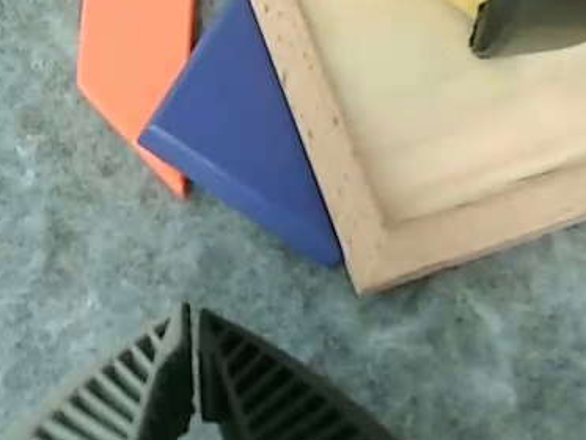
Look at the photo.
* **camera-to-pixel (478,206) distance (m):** 0.13
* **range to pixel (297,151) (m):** 0.13
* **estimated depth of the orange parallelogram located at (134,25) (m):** 0.15
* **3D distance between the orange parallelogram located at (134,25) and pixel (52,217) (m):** 0.04
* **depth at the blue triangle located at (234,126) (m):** 0.13
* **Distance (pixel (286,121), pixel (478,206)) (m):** 0.04
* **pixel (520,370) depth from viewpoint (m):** 0.14
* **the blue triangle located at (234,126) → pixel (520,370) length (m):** 0.07
